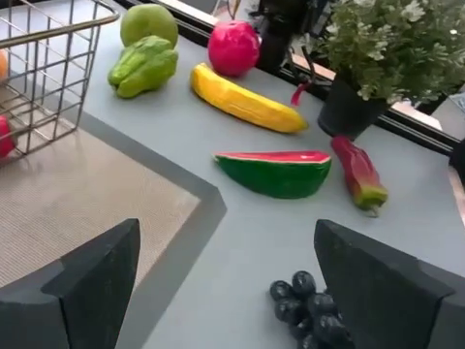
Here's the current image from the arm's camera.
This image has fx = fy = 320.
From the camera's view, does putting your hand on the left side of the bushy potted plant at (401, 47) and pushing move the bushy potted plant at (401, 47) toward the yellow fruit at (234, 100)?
no
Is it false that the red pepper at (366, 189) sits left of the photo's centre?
yes
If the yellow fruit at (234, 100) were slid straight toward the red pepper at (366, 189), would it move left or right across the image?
right
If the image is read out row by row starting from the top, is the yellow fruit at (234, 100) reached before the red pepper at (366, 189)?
yes
